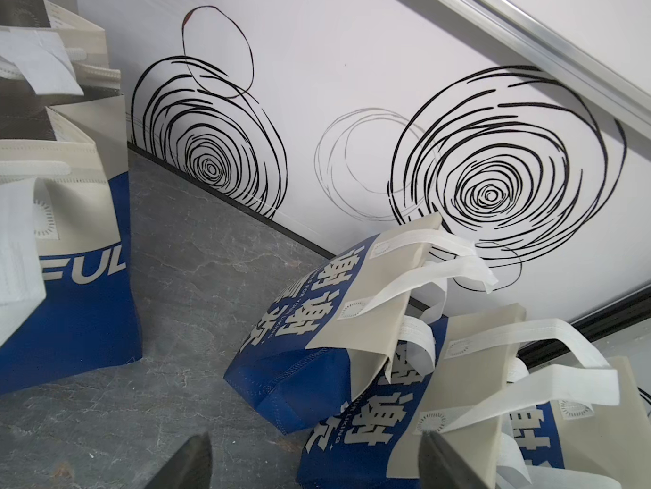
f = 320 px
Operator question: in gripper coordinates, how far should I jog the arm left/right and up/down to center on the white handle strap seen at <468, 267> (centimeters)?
right by 14.1 centimeters, then down by 4.4 centimeters
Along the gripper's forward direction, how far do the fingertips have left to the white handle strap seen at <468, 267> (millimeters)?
about 204 millimeters
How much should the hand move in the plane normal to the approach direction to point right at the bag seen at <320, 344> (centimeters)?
right by 0.2 centimeters, then down by 8.5 centimeters
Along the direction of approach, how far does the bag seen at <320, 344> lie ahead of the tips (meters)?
about 0.149 meters
